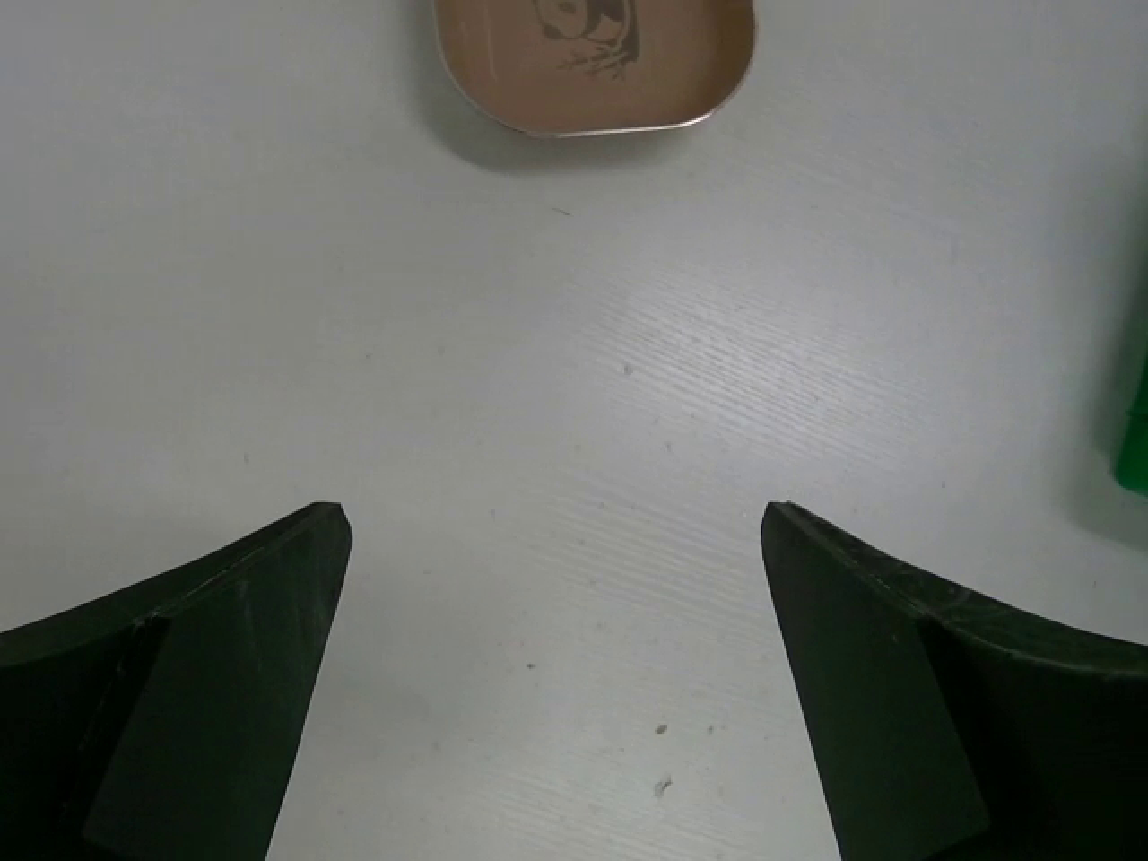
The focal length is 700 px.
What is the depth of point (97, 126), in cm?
31.0
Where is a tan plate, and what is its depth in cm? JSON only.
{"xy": [556, 67], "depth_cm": 33.3}
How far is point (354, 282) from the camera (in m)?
0.32
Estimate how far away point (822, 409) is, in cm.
34.6
